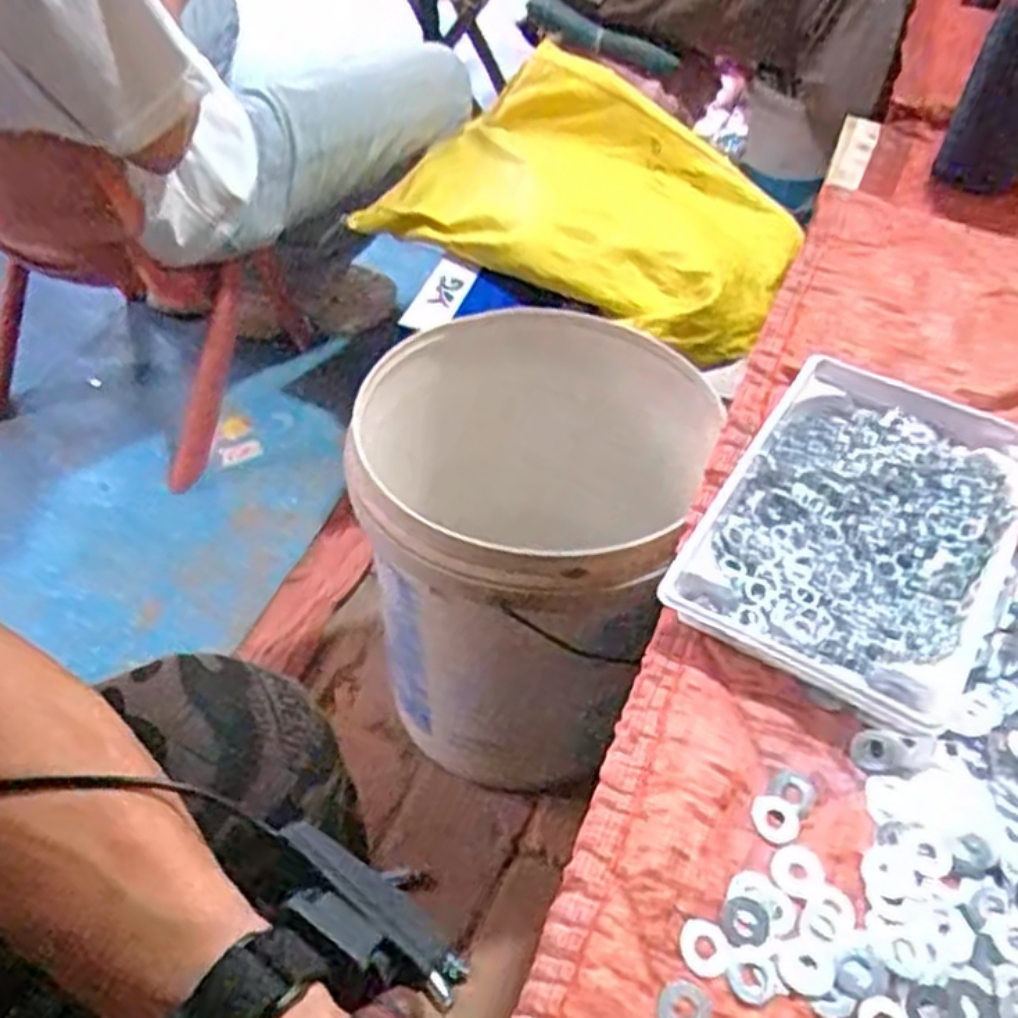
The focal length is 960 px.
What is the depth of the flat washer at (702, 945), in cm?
40.2
